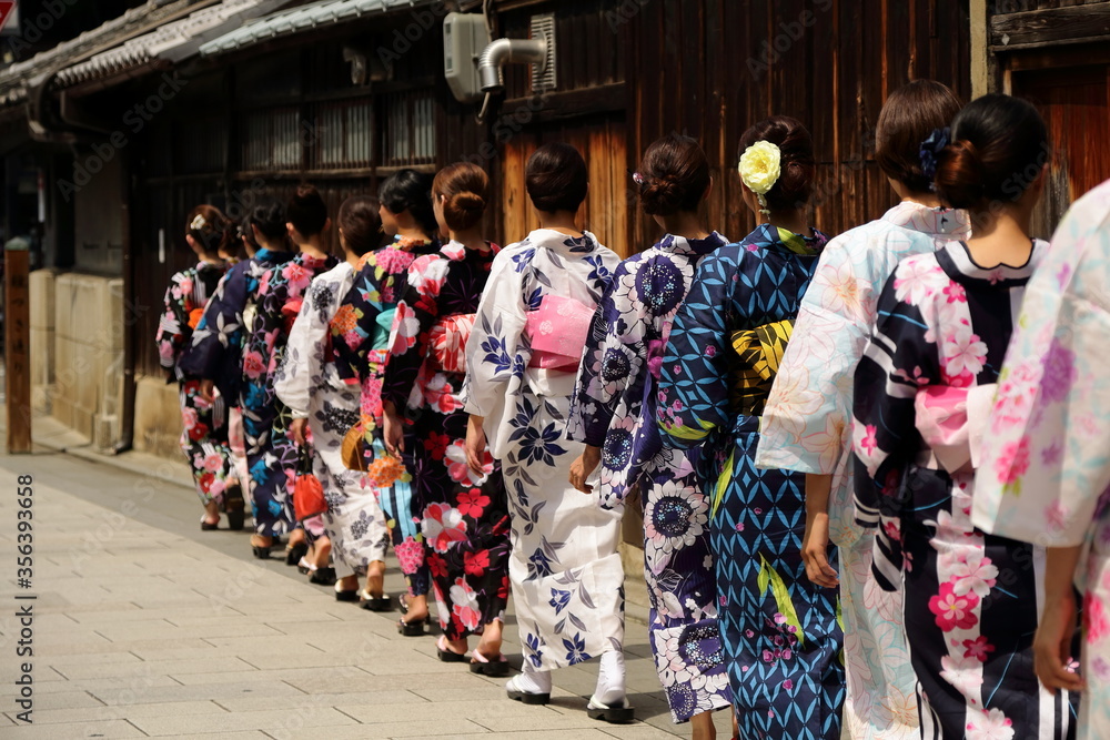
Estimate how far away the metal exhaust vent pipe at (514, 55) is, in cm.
1571.0
